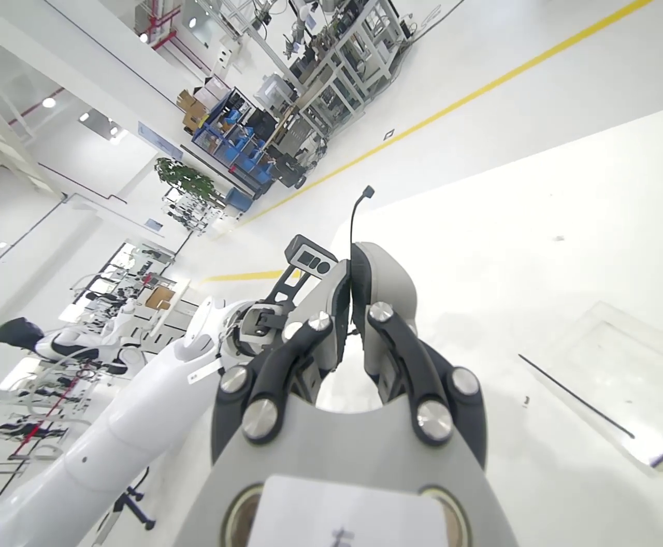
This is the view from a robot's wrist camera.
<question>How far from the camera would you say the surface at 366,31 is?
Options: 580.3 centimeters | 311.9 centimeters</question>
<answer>311.9 centimeters</answer>
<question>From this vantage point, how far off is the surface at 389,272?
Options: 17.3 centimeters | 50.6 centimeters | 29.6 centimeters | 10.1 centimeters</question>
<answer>10.1 centimeters</answer>
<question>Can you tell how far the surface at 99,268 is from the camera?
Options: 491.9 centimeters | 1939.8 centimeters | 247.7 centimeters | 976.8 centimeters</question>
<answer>491.9 centimeters</answer>
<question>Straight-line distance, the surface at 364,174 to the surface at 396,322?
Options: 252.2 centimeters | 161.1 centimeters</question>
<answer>252.2 centimeters</answer>
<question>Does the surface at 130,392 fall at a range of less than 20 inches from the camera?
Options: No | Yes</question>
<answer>Yes</answer>
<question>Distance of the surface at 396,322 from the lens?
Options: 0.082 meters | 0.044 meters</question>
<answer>0.082 meters</answer>
